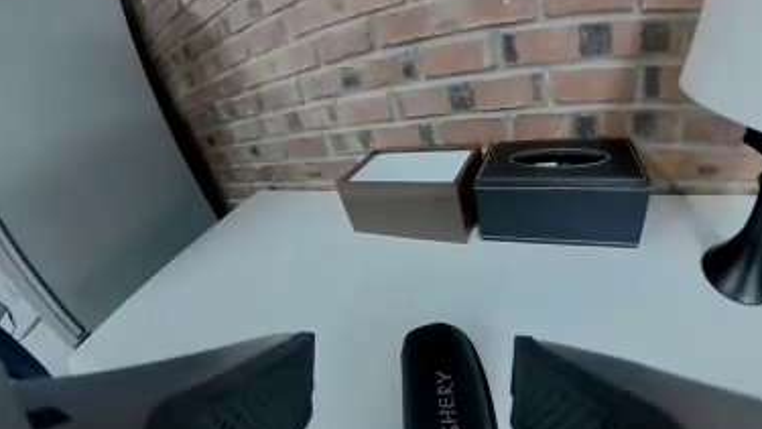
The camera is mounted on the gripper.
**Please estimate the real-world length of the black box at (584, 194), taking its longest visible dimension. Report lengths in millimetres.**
203 millimetres

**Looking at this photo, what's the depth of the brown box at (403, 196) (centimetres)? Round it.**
42 centimetres

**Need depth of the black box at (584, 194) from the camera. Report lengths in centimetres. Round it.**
32 centimetres

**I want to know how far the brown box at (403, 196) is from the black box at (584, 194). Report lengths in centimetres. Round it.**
23 centimetres

